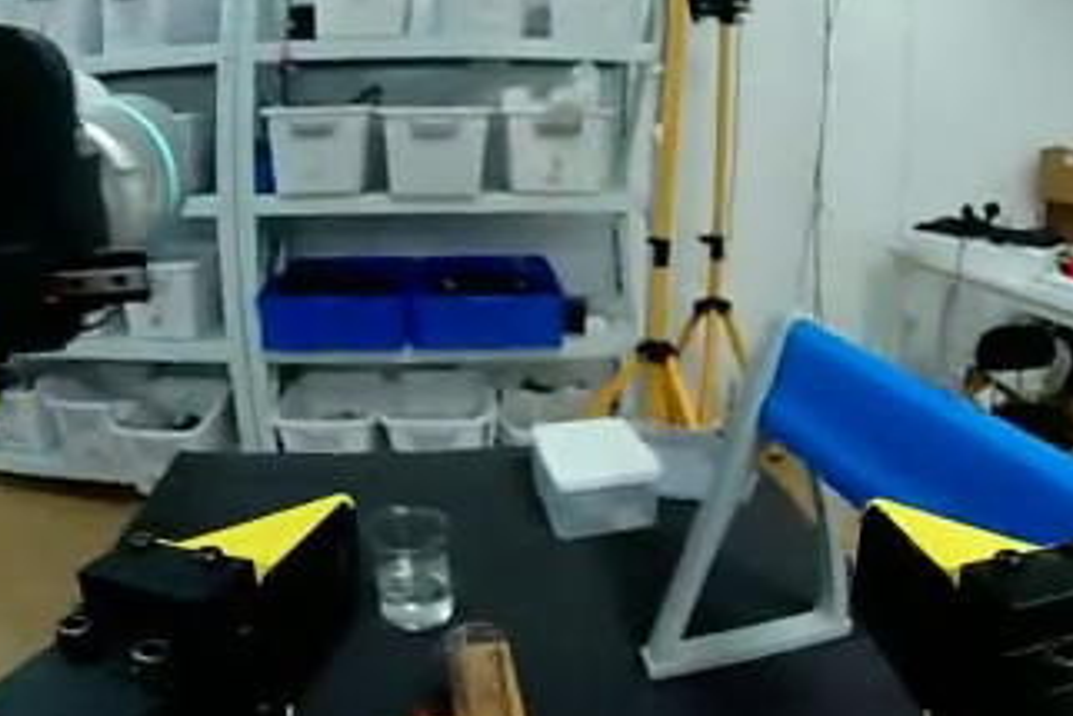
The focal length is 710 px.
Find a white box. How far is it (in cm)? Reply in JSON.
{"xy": [434, 141], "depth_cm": 172.8}
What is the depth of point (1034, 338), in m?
1.927
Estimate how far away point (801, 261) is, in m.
2.732
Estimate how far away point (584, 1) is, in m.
1.843
